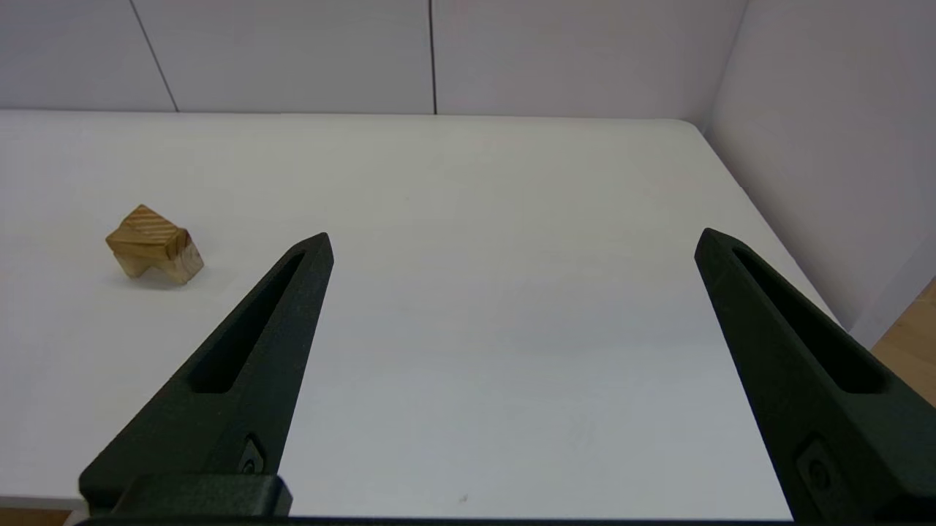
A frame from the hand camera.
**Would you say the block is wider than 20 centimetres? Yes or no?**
no

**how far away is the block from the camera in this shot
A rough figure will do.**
39 centimetres

